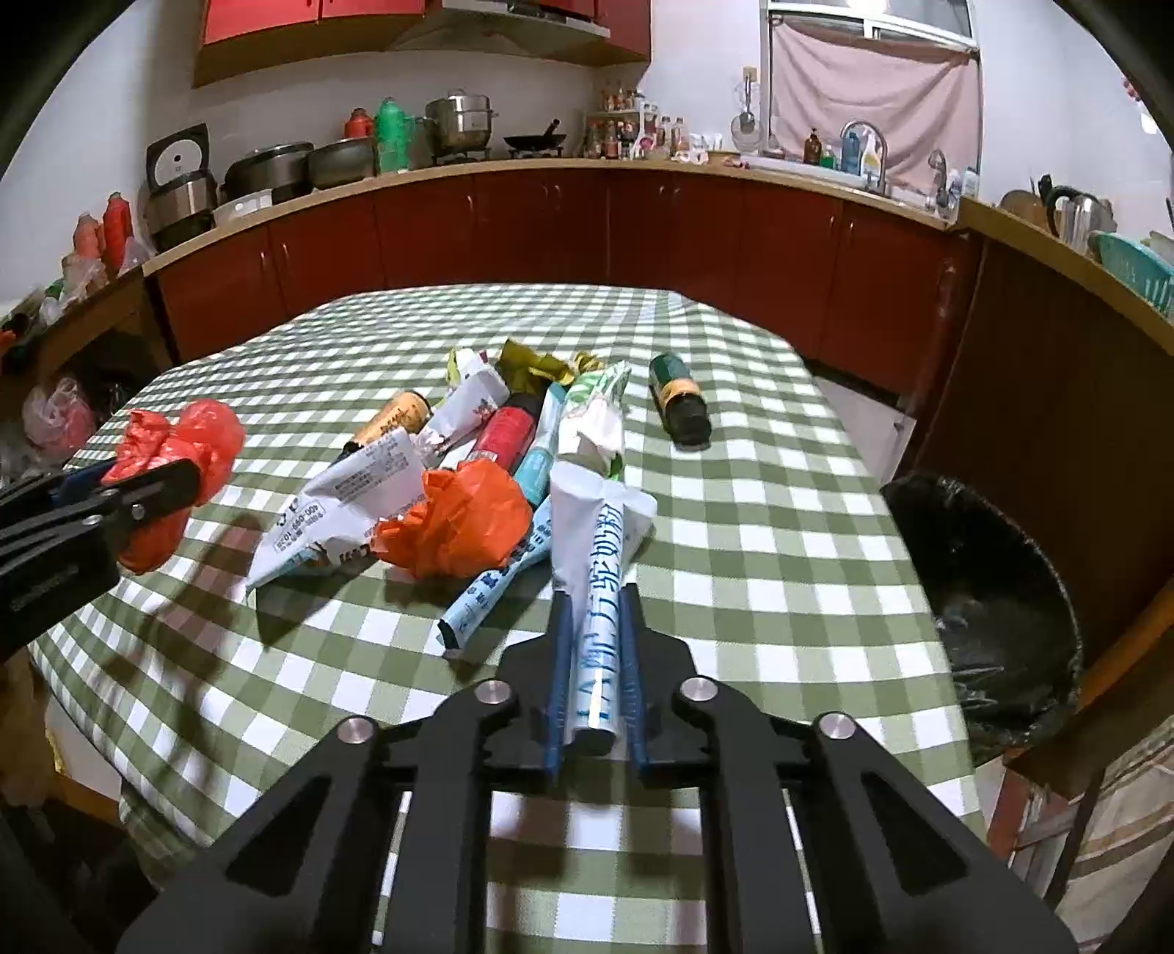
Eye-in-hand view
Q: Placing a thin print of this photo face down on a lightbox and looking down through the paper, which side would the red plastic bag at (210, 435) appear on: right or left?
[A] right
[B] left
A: A
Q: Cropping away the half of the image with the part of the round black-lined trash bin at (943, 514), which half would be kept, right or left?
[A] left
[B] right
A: A
